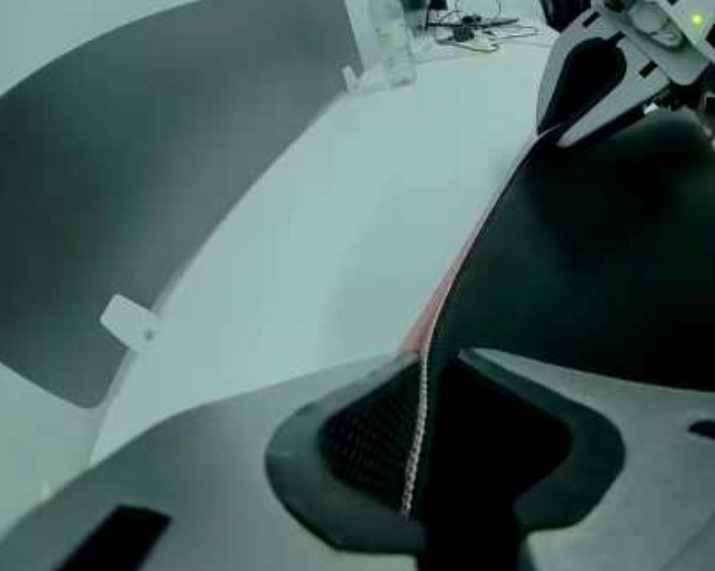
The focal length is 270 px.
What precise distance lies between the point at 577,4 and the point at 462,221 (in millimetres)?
1377

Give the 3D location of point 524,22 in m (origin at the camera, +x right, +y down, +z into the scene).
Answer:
(0.651, -1.119, 0.635)

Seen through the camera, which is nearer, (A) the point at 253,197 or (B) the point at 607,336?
(B) the point at 607,336

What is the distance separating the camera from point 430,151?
0.910 feet

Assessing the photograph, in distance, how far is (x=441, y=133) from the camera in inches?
11.56

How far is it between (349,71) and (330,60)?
7.2cm

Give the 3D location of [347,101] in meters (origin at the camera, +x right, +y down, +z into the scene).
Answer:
(-0.040, -0.379, 0.487)

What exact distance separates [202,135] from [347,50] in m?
0.445

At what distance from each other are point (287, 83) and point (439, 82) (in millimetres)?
292

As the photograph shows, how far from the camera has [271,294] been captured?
9.47 inches

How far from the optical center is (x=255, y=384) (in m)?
0.198

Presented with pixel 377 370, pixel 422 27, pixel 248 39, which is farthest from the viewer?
pixel 422 27

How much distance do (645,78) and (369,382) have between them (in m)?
0.237

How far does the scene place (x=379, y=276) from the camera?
0.206 meters

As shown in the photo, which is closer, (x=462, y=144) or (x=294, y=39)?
(x=462, y=144)

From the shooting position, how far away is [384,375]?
0.093 metres

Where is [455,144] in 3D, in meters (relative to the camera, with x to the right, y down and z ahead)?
(0.110, -0.166, 0.269)

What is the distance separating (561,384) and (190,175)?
375 millimetres

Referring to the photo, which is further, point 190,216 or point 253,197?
point 253,197

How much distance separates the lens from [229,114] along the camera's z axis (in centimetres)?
31.0

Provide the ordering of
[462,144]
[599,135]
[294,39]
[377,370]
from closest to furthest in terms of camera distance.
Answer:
1. [377,370]
2. [599,135]
3. [462,144]
4. [294,39]

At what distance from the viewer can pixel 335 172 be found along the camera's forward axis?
32.1 cm

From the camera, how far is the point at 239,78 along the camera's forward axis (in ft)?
0.998
